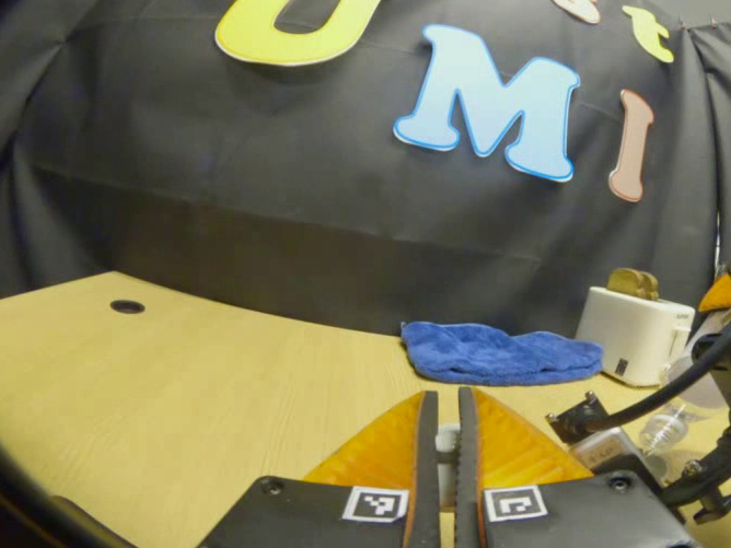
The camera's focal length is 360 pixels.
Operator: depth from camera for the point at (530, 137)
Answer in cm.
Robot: 62.0cm or so.
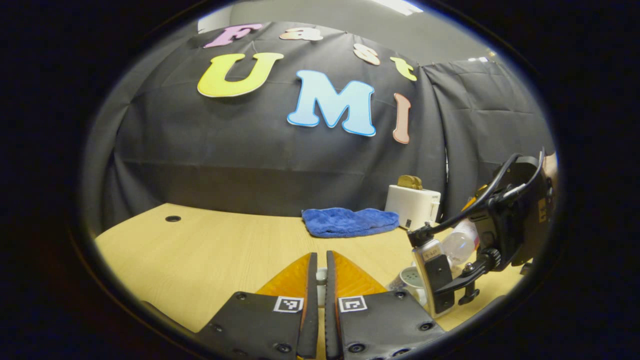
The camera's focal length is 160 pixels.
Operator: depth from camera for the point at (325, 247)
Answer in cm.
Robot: 39.0cm or so.
